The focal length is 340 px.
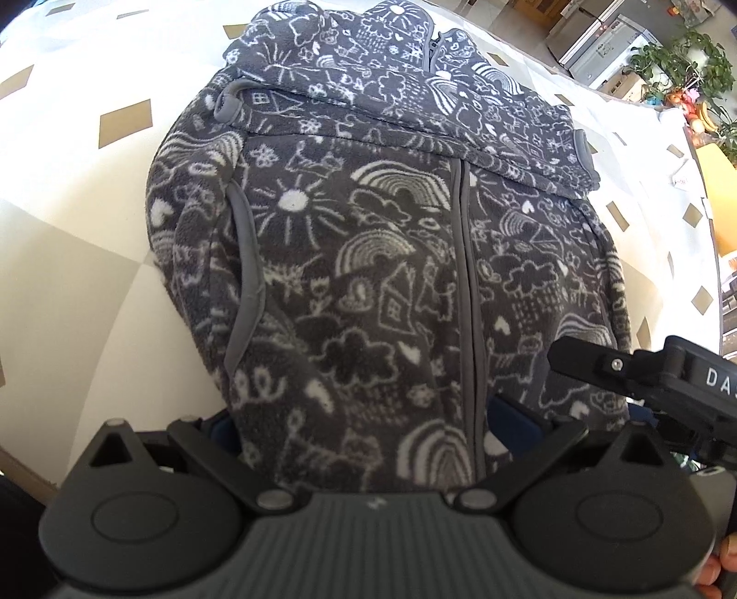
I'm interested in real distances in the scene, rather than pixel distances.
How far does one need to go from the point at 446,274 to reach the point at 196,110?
201mm

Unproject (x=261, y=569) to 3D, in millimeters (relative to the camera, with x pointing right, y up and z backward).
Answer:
(-17, -39, -40)

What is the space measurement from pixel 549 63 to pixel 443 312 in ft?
8.797

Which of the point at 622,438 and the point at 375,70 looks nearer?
the point at 622,438

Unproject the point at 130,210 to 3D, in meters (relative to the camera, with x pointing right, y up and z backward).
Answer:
(-0.140, 0.060, -0.152)

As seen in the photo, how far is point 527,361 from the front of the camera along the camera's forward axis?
0.627 feet

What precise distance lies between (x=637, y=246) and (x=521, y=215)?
0.251 meters

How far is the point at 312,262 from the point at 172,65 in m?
0.246

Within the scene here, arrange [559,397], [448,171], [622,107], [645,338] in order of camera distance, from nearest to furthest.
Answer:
[559,397], [448,171], [645,338], [622,107]

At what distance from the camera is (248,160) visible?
0.577 ft

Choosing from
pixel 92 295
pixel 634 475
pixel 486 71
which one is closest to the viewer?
pixel 634 475

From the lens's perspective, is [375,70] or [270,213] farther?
[375,70]

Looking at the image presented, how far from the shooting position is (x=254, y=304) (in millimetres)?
143

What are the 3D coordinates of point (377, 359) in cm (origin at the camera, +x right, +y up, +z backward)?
(0.1, -1.9, -15.3)

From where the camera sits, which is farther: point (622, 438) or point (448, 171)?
point (448, 171)

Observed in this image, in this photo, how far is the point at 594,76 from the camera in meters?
1.451

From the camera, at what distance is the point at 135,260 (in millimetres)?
146

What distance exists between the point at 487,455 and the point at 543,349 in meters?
0.077

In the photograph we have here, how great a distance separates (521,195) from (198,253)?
25.2cm

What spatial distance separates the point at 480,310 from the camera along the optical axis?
200mm

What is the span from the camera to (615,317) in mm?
247

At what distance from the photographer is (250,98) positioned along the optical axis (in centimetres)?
19.7

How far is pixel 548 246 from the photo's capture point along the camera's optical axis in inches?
9.48
